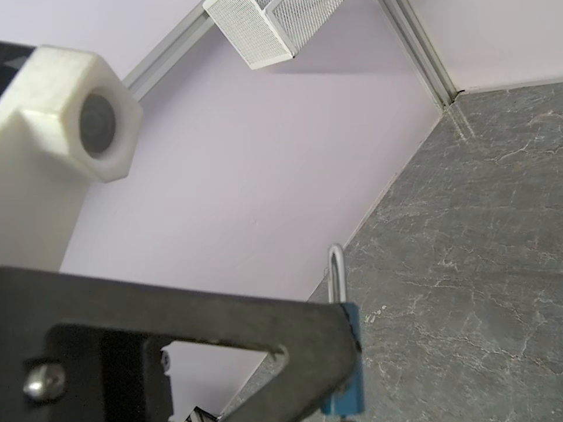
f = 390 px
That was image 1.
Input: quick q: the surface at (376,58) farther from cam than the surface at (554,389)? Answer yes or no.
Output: yes
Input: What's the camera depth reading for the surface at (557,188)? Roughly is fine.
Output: around 424 millimeters
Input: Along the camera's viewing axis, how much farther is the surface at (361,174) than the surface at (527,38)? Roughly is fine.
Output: around 165 millimeters
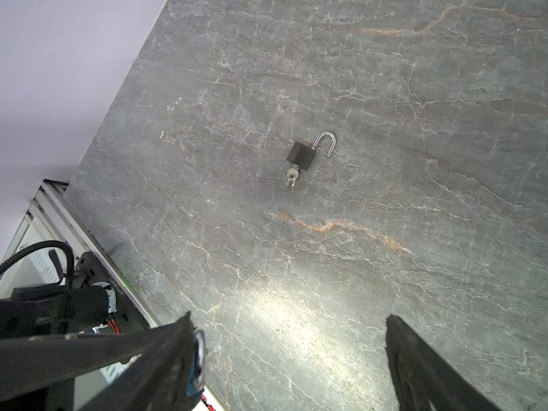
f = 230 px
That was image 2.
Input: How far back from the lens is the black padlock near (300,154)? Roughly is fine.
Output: around 311 millimeters
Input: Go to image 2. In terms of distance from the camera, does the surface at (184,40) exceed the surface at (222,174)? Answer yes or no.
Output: yes
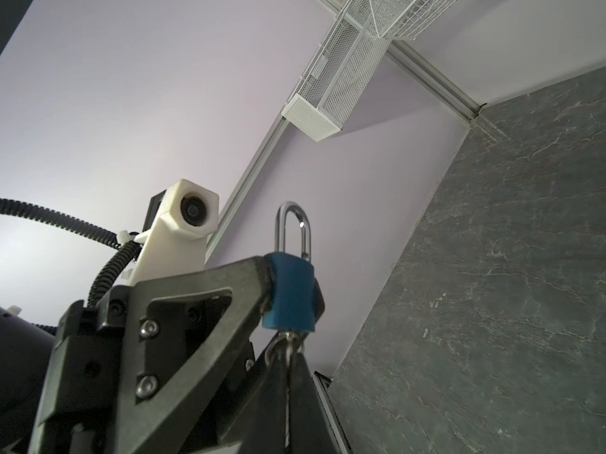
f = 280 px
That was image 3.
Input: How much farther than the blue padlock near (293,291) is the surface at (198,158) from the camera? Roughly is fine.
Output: around 503 millimeters
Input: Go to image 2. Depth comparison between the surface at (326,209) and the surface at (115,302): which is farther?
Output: the surface at (115,302)
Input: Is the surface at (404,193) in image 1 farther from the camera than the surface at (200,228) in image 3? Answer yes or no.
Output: yes
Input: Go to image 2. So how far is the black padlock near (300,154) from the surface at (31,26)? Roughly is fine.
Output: around 502 millimeters
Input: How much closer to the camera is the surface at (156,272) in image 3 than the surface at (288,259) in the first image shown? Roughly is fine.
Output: 530 millimeters
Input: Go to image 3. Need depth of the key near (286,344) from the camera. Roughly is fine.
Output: around 96 millimeters
